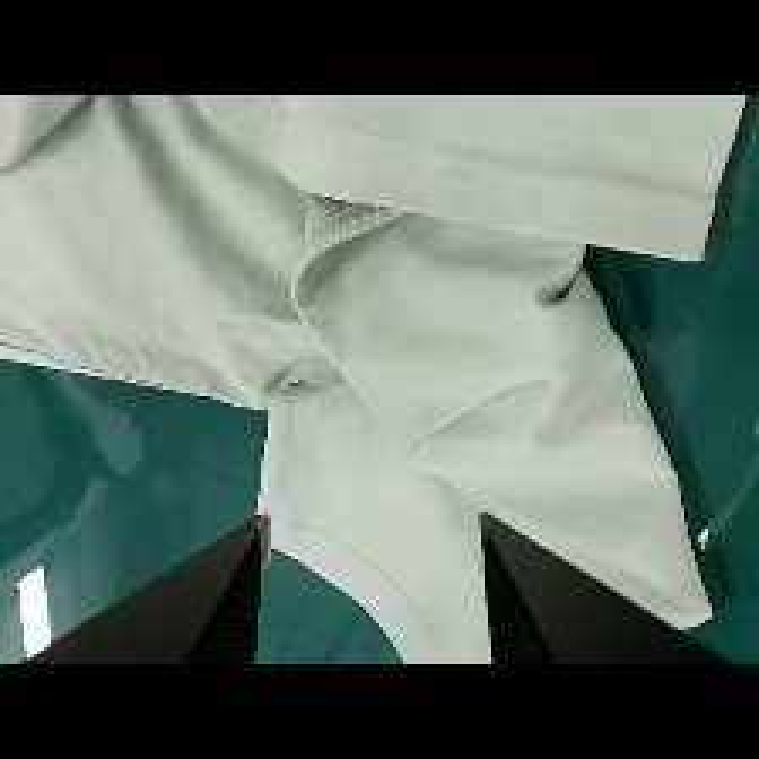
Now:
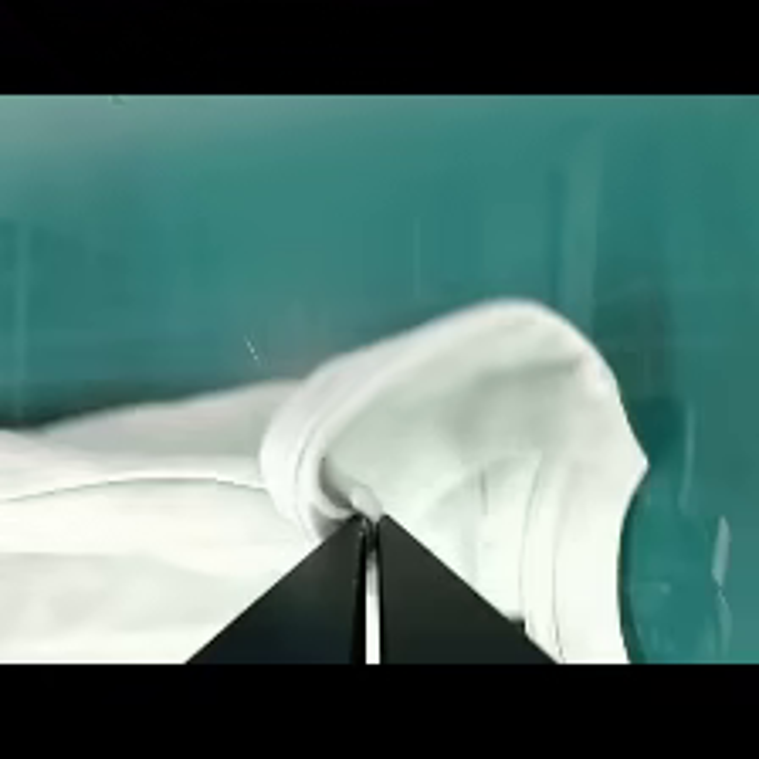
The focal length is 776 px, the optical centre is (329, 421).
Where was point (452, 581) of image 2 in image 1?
on the gripper
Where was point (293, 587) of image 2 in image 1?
on the gripper
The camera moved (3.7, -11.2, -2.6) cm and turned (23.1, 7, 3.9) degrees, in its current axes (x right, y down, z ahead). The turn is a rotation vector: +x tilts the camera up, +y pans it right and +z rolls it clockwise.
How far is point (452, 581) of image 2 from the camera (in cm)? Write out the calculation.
Match in image 1: it moves with the camera, so can't triangulate
Depth ≈ 13.4 cm
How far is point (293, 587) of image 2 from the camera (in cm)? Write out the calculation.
Match in image 1: it moves with the camera, so can't triangulate
Depth ≈ 12.9 cm
